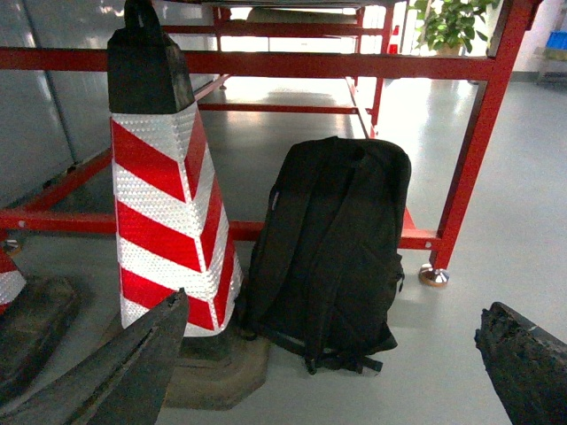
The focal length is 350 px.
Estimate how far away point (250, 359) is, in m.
0.729
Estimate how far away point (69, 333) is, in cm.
81.0
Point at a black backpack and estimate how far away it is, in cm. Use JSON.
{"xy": [328, 247], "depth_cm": 66.8}
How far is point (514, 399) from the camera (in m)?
0.085
